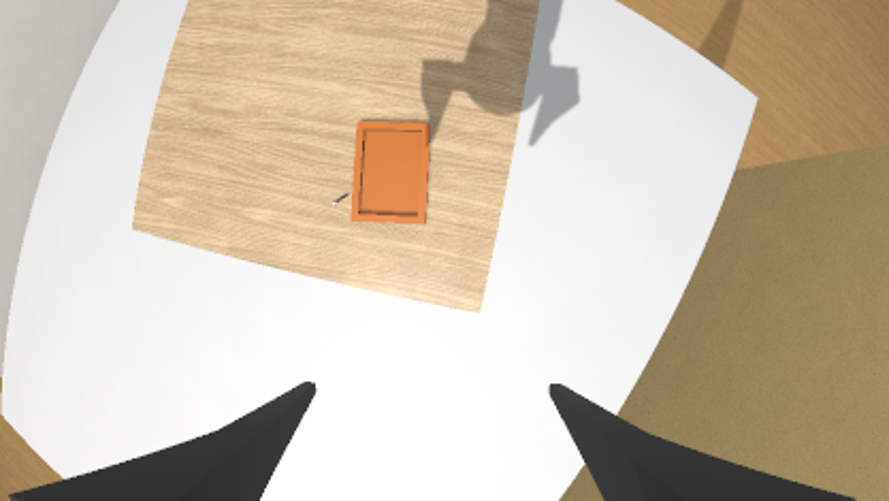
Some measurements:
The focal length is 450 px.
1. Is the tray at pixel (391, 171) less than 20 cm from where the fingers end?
No.
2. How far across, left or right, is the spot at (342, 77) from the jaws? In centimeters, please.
left: 9.3
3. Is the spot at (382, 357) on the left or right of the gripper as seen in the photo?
left
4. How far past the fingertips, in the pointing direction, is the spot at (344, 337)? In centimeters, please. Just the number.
28.9
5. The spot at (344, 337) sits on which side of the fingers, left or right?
left
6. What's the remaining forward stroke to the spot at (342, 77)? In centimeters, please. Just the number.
28.6
